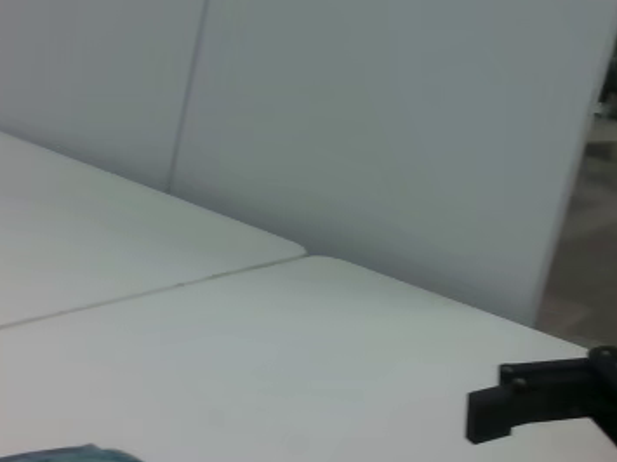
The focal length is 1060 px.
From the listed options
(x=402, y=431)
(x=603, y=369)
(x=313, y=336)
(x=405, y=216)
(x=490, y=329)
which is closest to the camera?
(x=603, y=369)

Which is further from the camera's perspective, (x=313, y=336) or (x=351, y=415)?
(x=313, y=336)

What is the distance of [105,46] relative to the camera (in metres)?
1.093

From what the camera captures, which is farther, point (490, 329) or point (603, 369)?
point (490, 329)

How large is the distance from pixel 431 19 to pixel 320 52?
0.365 feet

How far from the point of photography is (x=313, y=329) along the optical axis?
75.3 centimetres

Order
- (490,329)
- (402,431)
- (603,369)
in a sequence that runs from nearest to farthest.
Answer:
(603,369)
(402,431)
(490,329)

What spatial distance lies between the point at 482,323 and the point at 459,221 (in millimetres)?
116

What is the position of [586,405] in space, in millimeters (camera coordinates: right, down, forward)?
(125, 79, 497)

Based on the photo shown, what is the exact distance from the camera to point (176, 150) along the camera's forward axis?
1.070m

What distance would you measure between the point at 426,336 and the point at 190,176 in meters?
0.363

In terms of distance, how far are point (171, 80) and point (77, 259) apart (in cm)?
33.3

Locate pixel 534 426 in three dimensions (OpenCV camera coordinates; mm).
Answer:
(138, 120, 673)

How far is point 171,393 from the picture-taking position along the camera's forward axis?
0.588 meters

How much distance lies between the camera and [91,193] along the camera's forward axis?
98.6cm

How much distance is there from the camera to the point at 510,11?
906 millimetres

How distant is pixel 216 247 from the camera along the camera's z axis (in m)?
0.903

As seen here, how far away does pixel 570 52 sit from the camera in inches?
35.03

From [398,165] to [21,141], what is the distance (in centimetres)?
43.4

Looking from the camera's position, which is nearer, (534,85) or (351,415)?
(351,415)

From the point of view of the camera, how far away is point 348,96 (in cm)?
97.9

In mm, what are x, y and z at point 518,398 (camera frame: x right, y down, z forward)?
(95, 76, 495)

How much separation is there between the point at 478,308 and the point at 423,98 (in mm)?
193
